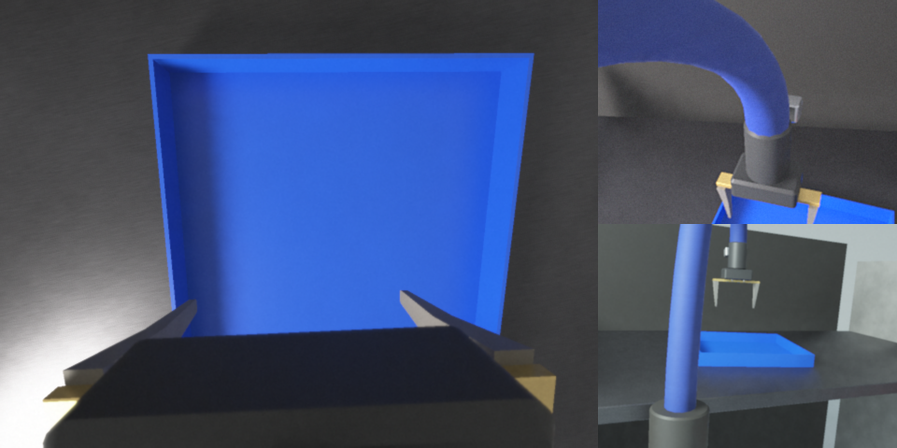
[request] So which is further, pixel x=468, y=209 or pixel x=280, y=60?
[reply] Pixel x=468, y=209.
[request] How much distance separates the camera from the tray near x=337, y=186?
[reply] Approx. 27.3 cm.
[request] Could you estimate how far pixel x=321, y=301 is from the camera?
[reply] Approx. 29.2 cm.
[request] Pick the farther one: pixel x=91, y=273 or pixel x=439, y=68.
[reply] Pixel x=91, y=273.
